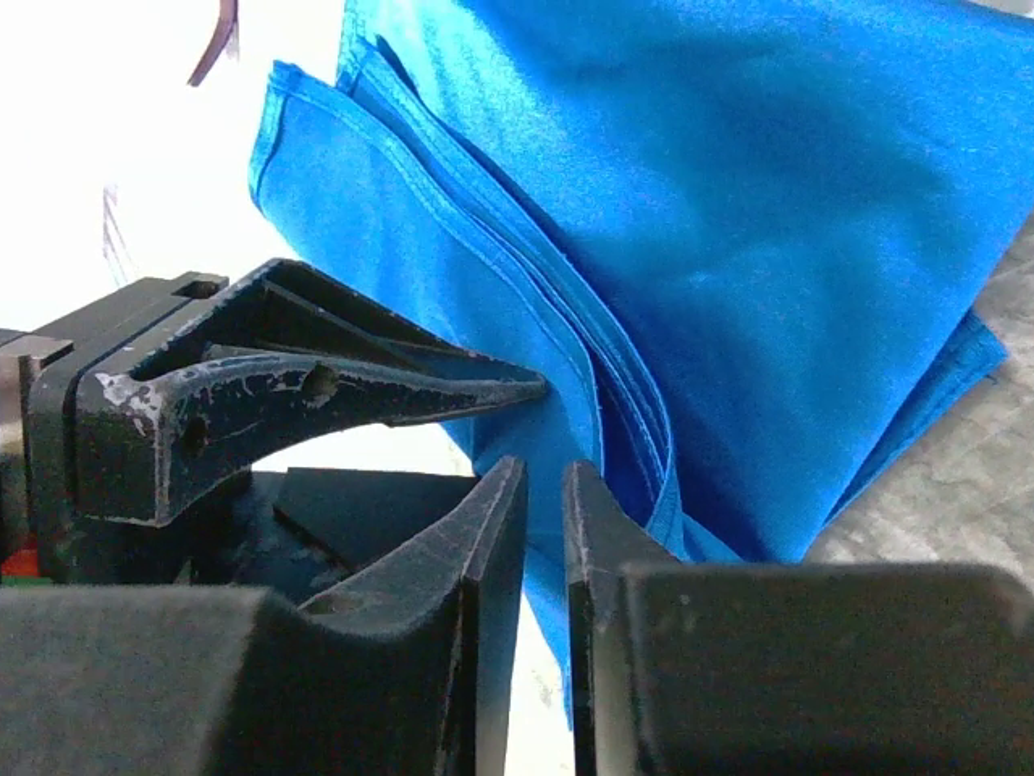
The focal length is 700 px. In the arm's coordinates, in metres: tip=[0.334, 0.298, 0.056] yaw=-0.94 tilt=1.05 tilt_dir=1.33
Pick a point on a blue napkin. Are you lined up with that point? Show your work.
Blue napkin: at (687, 198)
Where the gripper would land if lowered vertically: (649, 449)
Error right in the picture ≈ 0.009 m
Error up in the picture ≈ 0.059 m
Picture right, in the arm's axes = (cos(yaw), sin(yaw)) = (cos(-0.94), sin(-0.94)) = (0.590, -0.808)
Picture up, in the arm's axes = (-sin(yaw), cos(yaw)) = (0.808, 0.590)
Move = error right × picture right + error up × picture up = 0.009 × (0.590, -0.808) + 0.059 × (0.808, 0.590) = (0.053, 0.028) m
New position = tip + move = (0.334, 0.298) + (0.053, 0.028) = (0.387, 0.326) m
Length of the move = √(0.053² + 0.028²) = 0.060 m
Lined up (within 0.02 m)? 0.060 ≥ 0.02, so no
